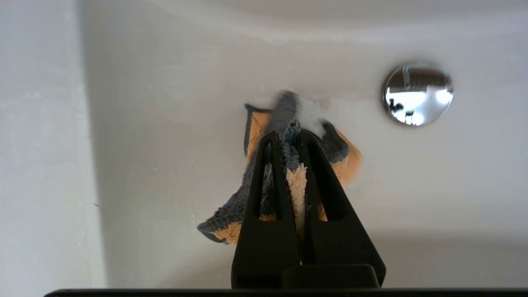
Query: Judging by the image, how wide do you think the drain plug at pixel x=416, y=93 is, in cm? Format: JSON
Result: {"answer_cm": 7.2}
